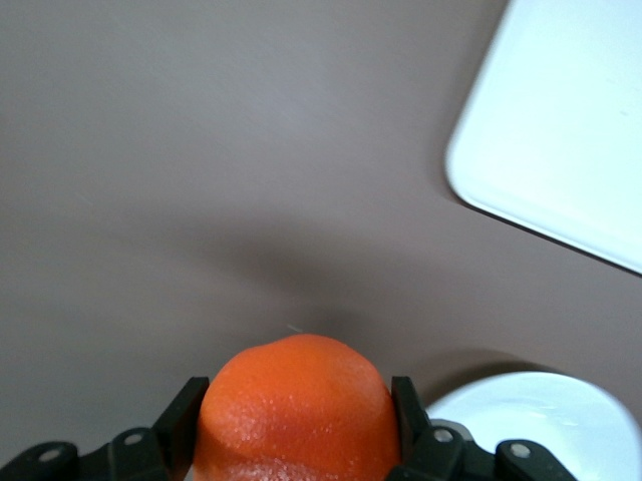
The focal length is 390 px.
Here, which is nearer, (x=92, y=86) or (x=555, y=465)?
(x=555, y=465)

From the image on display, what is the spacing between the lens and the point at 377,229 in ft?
0.960

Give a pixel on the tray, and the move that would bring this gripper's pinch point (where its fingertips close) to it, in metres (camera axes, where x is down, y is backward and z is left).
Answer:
(561, 139), offset (-0.142, -0.126, -0.189)

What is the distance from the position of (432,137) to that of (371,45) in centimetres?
7.7

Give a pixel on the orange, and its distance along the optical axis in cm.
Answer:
(297, 405), 12.5 cm

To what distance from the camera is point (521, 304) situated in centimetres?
31.7

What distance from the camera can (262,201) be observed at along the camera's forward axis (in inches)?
11.01

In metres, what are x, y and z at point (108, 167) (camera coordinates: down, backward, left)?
(-0.053, -0.264, 0.147)

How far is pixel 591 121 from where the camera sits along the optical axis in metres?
0.290

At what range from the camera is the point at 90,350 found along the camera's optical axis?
288mm

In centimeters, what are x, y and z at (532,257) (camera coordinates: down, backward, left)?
(1.0, -31.0, -16.7)

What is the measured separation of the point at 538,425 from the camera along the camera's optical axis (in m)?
0.326

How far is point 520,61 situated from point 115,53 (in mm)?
277

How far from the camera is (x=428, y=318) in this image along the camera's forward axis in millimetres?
311

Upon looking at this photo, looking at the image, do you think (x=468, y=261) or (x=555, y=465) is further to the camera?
(x=468, y=261)

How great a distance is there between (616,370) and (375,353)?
8.61 inches

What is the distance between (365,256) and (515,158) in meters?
0.134

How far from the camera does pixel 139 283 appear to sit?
0.925 ft

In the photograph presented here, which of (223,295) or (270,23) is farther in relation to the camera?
(223,295)
